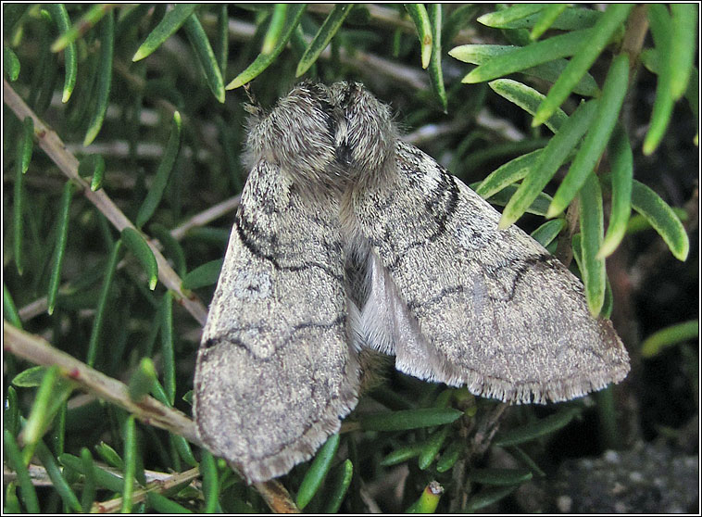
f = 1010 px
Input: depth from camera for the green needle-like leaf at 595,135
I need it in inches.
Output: I'd estimate 2.3 in.
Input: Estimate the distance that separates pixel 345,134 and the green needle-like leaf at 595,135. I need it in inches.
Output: I get 0.9 in.
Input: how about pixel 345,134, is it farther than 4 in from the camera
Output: No
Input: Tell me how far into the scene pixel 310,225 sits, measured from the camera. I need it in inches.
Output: Roughly 3.0 in from the viewpoint.
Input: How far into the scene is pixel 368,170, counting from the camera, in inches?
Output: I'd say 3.0 in.
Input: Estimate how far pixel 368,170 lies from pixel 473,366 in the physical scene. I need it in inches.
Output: About 0.7 in apart.
